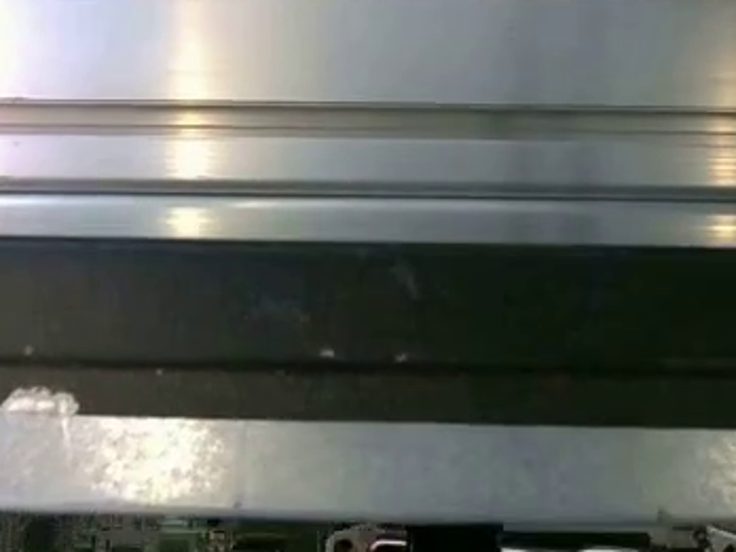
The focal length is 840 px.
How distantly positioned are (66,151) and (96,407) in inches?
7.65

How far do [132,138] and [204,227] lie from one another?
32 millimetres

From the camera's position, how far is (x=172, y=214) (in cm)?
23.6

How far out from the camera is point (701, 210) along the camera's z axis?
23.1cm

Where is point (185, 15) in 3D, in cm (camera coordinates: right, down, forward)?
(-5.1, -7.3, 23.2)

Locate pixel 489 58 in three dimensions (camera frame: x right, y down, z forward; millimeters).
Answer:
(34, -61, 231)

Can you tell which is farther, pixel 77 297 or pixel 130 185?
pixel 130 185

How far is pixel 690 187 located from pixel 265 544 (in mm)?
147

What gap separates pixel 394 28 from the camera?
0.231m

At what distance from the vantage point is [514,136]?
23.2cm

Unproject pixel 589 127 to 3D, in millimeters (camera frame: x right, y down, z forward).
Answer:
(62, -41, 231)

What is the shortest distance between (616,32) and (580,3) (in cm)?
1.3

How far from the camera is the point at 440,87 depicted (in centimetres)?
23.2

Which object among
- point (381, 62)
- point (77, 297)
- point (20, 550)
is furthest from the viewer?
point (381, 62)

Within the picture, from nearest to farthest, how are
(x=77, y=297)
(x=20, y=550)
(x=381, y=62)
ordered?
(x=77, y=297), (x=20, y=550), (x=381, y=62)

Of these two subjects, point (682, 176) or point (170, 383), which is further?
point (682, 176)

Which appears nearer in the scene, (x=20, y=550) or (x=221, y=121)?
(x=20, y=550)

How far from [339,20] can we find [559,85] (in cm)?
6.4

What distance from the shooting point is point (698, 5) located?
0.226 m

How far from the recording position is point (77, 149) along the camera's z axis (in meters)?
0.235

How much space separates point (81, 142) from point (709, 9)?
180 mm

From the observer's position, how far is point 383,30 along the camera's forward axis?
231mm

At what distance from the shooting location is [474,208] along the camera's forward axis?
0.232m
